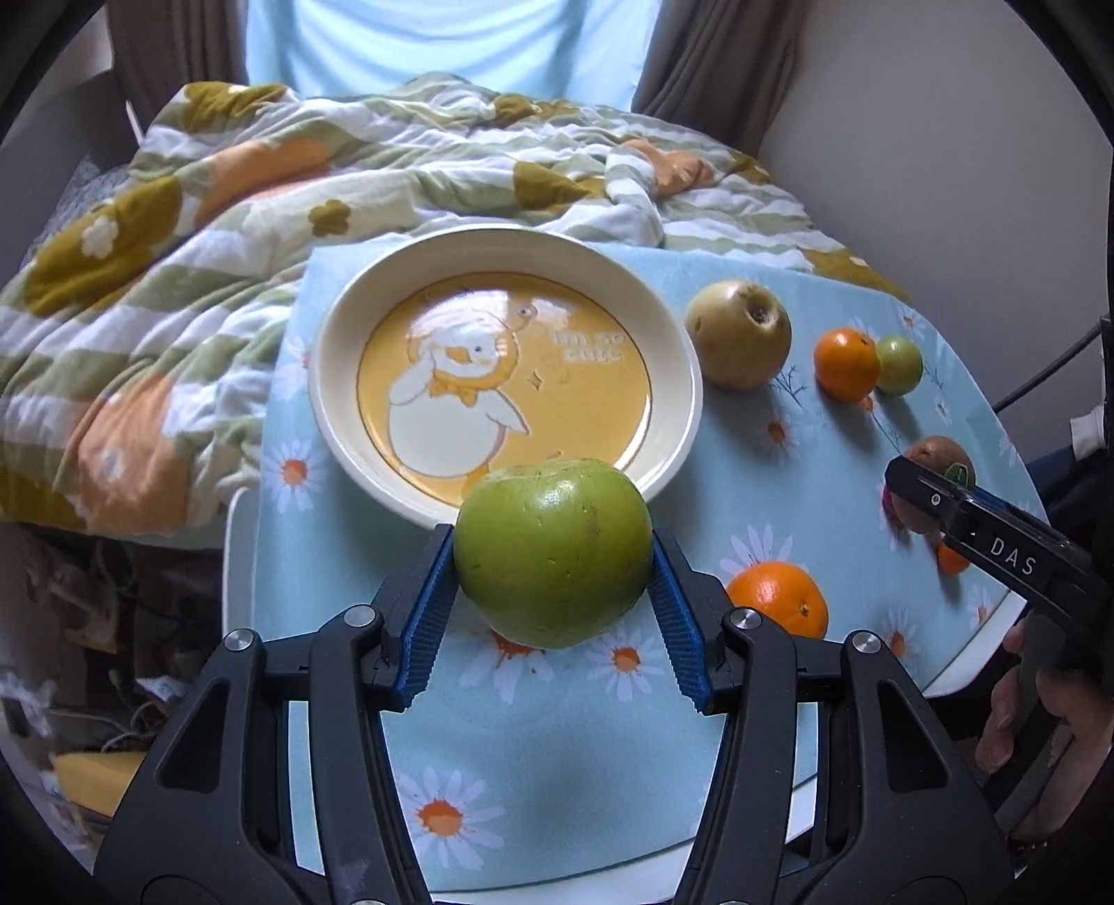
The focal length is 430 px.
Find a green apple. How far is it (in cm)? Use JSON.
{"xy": [555, 541], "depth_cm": 8.9}
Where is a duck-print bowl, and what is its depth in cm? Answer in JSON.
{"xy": [477, 350], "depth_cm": 23.6}
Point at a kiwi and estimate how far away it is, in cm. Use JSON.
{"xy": [922, 450], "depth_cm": 15.5}
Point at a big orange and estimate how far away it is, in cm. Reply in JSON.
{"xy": [783, 592], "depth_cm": 15.6}
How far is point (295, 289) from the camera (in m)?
0.492
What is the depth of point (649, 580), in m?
0.106
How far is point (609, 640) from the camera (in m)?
0.176
